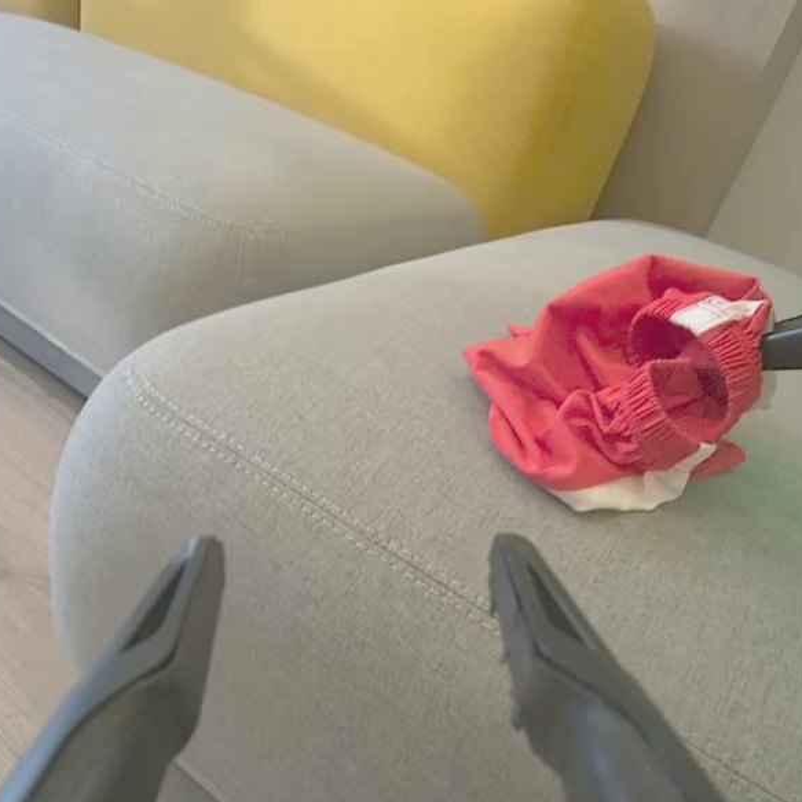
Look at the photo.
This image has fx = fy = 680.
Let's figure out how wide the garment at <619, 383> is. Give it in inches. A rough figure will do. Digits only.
6

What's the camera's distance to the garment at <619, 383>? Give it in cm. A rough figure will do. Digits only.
34

